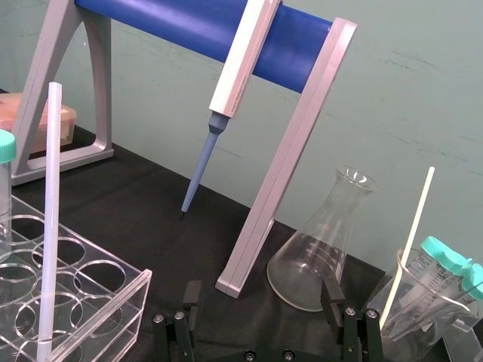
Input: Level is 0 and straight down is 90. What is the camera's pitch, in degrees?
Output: 25
